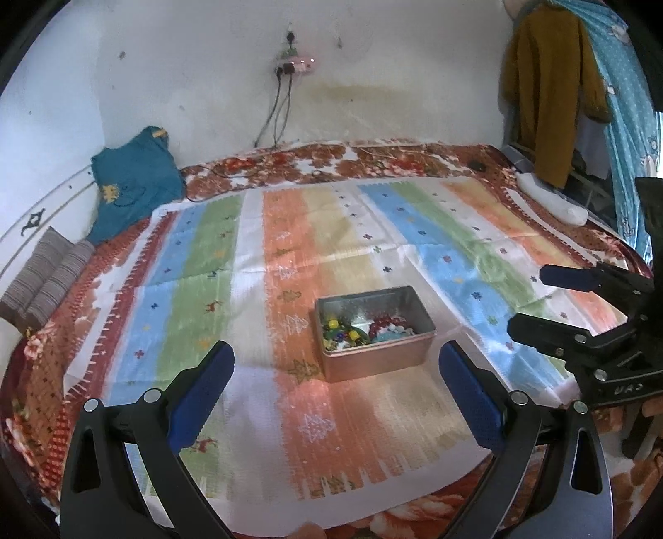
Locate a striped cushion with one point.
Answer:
(49, 285)

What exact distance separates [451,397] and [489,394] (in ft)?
0.824

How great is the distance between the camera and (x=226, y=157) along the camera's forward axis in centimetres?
97.4

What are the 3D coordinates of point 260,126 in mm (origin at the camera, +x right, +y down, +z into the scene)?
(-328, -638, 937)

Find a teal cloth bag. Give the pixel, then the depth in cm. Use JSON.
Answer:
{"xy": [132, 182], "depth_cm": 69.4}

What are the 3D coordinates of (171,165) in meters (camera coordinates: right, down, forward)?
(-0.694, -0.456, 0.837)

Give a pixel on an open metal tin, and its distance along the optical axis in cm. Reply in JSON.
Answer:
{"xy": [375, 365], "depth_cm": 29.6}

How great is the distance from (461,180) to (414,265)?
2.140 ft

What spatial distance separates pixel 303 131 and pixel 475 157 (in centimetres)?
82.3

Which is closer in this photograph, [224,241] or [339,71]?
[224,241]

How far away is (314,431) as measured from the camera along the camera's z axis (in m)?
0.247

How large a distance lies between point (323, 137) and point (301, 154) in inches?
5.74

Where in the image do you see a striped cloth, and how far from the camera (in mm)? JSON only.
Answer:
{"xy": [290, 257], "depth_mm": 513}

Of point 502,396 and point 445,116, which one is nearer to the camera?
point 502,396

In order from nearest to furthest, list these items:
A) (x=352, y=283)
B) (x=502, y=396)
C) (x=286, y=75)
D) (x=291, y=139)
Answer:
(x=502, y=396)
(x=352, y=283)
(x=286, y=75)
(x=291, y=139)

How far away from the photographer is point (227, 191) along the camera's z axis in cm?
79.1

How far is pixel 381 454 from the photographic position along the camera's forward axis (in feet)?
0.717

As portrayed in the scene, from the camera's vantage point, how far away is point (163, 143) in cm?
84.1

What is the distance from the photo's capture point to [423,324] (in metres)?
0.318

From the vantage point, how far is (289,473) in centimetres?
20.1

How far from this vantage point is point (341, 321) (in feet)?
1.224

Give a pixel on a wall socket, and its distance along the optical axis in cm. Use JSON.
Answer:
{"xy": [292, 66], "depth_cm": 74.0}
